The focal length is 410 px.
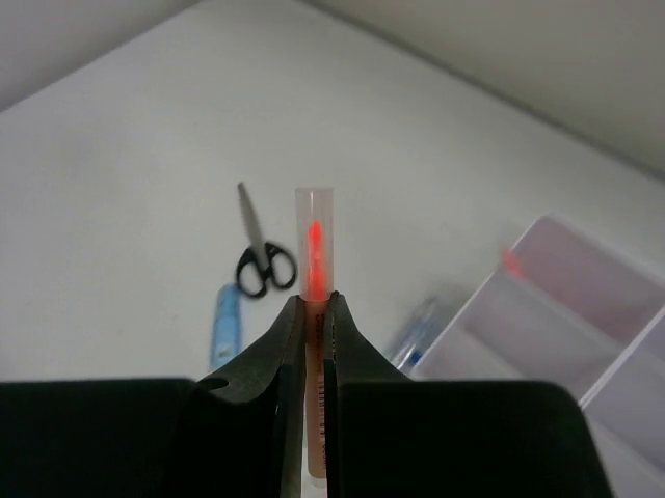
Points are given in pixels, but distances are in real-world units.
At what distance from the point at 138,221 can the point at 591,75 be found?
54.7 centimetres

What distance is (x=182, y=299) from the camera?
0.421 meters

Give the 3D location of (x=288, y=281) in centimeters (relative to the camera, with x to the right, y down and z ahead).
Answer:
(-4.7, 3.1, 42.2)

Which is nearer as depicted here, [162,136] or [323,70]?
[162,136]

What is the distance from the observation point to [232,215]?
471 millimetres

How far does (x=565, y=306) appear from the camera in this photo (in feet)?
1.038

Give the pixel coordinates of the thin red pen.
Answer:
(315,245)

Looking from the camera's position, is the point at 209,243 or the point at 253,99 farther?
the point at 253,99

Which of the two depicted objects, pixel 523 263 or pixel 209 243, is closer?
pixel 523 263

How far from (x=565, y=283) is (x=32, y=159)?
0.635 metres

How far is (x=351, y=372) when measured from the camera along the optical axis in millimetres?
79

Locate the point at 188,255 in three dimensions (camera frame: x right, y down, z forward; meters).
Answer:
(-0.159, 0.004, 0.447)

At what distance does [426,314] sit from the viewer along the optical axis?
15.11 inches

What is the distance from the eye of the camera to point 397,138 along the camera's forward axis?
1.696 feet

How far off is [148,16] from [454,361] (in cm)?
73.9

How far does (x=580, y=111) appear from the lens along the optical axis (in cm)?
50.2

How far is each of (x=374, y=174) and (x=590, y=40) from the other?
0.273 m

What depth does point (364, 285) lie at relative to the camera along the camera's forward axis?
16.39 inches
